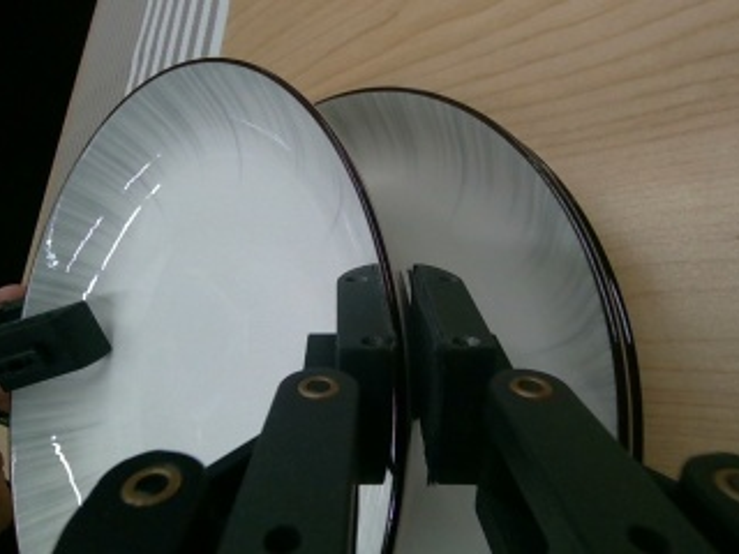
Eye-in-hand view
> How much is the distance from the surface at <555, 144> to the surface at <421, 178>?
It's about 1.6 in.
> How far does the surface at <513, 105> lie from the point of view of this shot?
Its depth is about 6.3 in.
> Is the surface at <282, 63> farther from the camera than the surface at <421, 178>, or is it the other way around?
The surface at <282, 63> is further.
